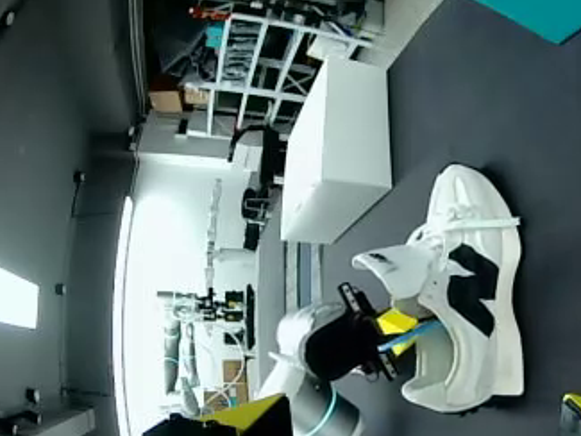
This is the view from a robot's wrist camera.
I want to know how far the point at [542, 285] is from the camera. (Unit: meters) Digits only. 0.31
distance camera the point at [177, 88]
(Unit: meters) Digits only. 4.69
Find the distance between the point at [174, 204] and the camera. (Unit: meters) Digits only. 5.03
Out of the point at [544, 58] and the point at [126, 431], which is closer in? point at [544, 58]
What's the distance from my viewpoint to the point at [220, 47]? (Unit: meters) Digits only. 3.55
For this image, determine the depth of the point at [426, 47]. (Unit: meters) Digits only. 0.62
